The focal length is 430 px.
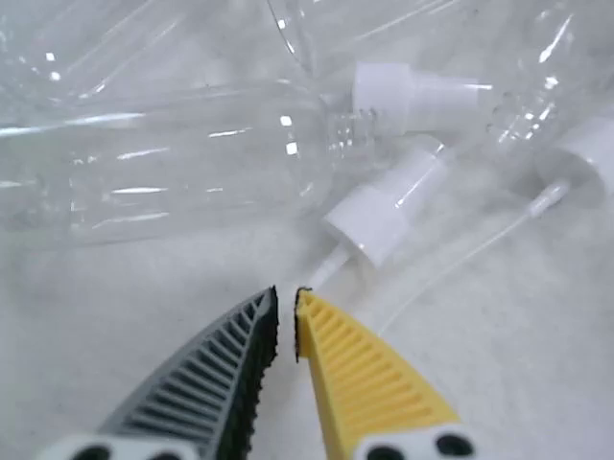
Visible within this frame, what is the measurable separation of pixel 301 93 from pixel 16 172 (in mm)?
117

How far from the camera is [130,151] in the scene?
0.173m

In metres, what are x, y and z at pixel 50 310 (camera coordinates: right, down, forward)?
(-0.100, 0.031, 0.169)

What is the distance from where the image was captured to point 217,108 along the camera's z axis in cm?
17.6

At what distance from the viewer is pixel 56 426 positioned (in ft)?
0.522

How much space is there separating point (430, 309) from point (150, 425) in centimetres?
11.1

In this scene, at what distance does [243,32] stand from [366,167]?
0.258 ft

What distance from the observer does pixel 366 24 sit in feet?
0.607

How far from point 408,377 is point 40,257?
15.1 centimetres

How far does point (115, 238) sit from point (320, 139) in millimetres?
91

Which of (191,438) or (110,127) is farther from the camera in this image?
(110,127)

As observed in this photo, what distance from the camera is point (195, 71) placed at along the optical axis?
0.598 feet

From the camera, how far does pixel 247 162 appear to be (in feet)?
0.562

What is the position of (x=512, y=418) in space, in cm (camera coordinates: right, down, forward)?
(7.2, 6.6, 15.3)

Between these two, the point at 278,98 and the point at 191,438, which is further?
the point at 278,98

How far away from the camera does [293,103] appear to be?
174 mm

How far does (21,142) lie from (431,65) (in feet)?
0.556

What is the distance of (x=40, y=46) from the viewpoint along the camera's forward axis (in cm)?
18.4

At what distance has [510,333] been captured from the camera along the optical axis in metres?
0.160

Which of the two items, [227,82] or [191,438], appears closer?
[191,438]

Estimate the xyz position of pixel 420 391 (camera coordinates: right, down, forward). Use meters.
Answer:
(0.024, 0.034, 0.093)
